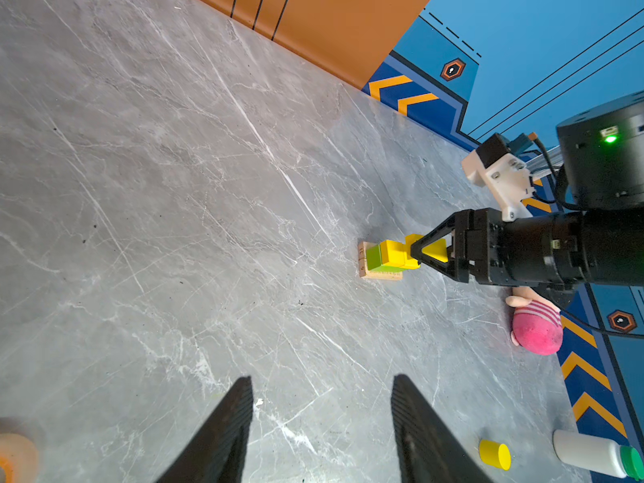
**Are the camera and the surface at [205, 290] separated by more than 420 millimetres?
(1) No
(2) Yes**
(1)

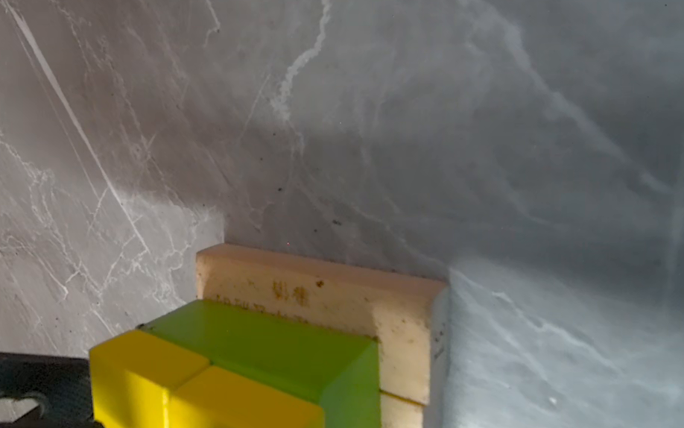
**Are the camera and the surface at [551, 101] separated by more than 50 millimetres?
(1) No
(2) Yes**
(2)

